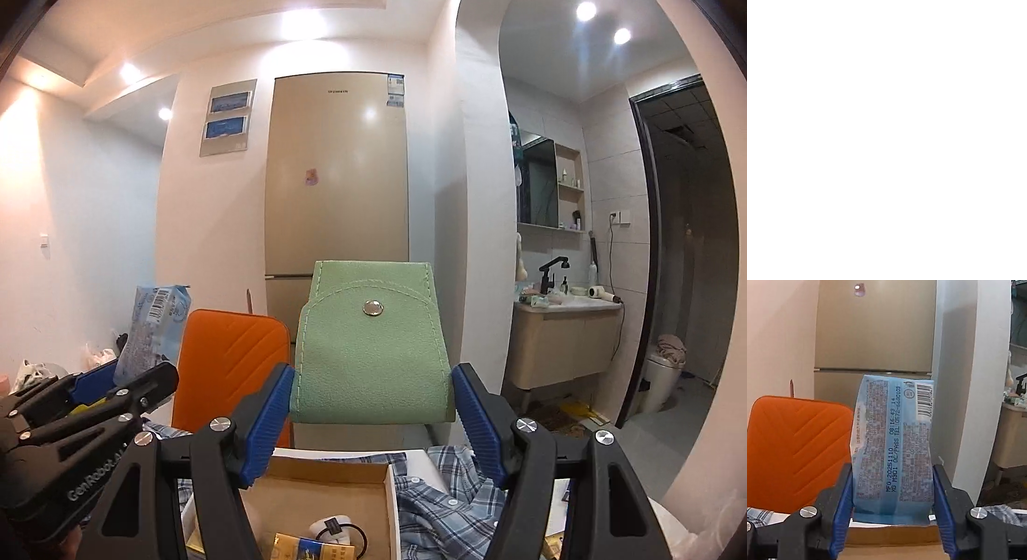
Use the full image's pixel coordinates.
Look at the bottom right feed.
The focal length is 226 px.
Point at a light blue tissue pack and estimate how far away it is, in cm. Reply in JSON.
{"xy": [893, 450], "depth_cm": 11.0}
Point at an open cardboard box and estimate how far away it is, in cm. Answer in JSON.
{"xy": [892, 541], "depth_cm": 32.7}
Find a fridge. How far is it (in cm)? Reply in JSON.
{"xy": [877, 296], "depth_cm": 86.3}
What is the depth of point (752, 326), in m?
1.22
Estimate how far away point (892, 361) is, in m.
0.95
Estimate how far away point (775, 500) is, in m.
0.57
